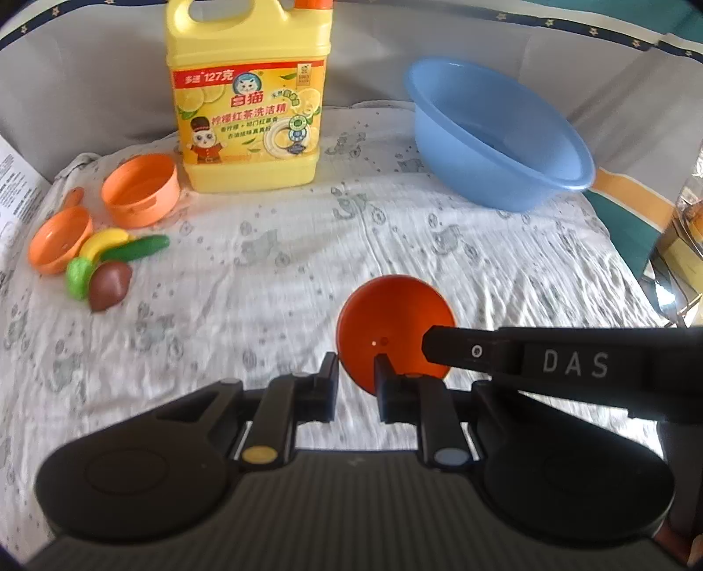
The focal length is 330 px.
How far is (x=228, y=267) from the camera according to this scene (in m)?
0.28

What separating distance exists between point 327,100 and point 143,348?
0.38 metres

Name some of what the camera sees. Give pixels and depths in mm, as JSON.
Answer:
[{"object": "yellow detergent jug", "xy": [248, 110], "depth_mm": 258}, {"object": "printed cloth", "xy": [264, 264], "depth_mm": 282}]

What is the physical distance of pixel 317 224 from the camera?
1.038 feet

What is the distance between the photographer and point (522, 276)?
0.32m

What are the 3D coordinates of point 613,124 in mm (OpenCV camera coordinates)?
(491, -298, 416)

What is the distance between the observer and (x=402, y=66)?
39.9 centimetres

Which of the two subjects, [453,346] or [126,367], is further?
[126,367]

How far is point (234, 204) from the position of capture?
0.32 meters

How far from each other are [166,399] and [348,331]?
6.15 inches

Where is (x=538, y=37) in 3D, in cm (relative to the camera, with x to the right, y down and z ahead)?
(28.5, -37.6, 33.7)

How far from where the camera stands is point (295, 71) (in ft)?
0.78

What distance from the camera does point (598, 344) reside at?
0.198ft

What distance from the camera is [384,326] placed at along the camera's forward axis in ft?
0.54

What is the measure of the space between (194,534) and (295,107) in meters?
0.31

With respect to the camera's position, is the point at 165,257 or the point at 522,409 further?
the point at 165,257

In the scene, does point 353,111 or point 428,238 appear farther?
point 353,111

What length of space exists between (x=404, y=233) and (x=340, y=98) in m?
0.23
